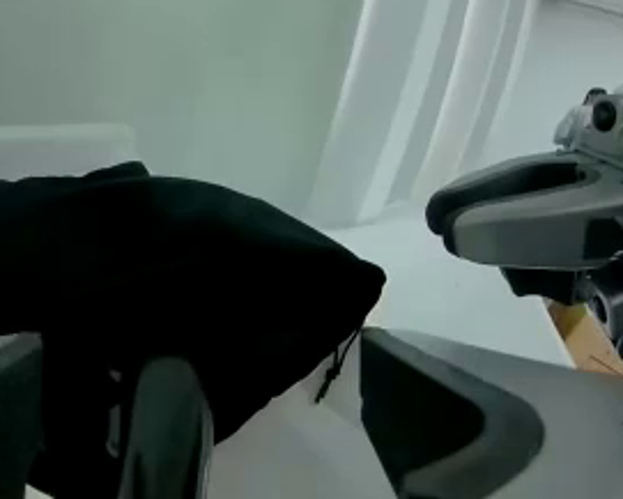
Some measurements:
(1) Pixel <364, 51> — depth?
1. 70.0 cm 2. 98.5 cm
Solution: 2. 98.5 cm
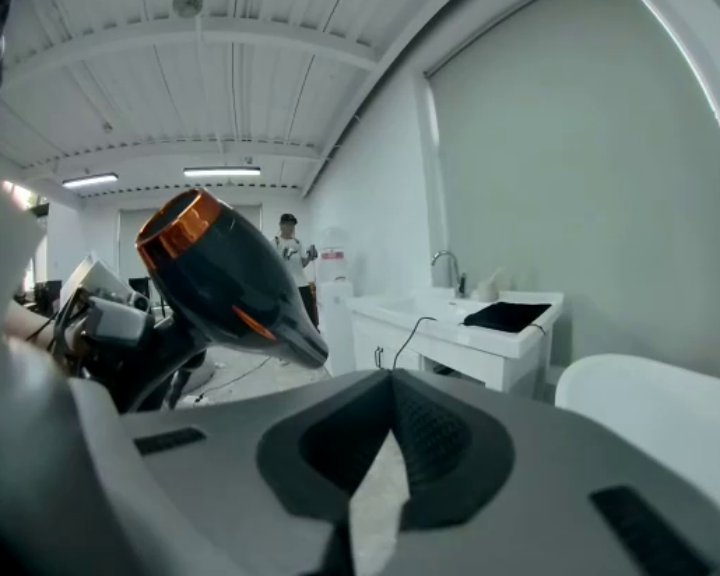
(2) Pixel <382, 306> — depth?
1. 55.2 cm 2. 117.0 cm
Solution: 2. 117.0 cm
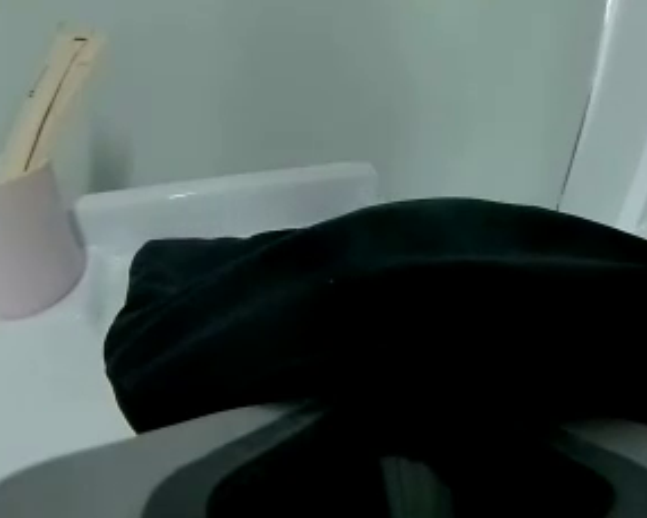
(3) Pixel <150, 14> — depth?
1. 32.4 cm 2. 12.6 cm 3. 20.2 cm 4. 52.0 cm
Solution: 1. 32.4 cm
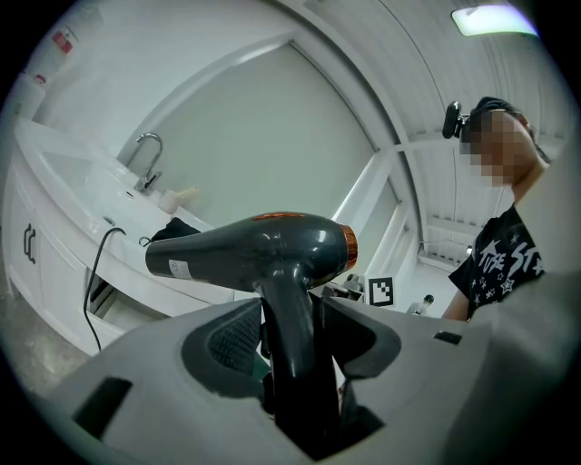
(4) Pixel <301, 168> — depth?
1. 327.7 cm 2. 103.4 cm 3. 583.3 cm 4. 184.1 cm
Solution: 2. 103.4 cm
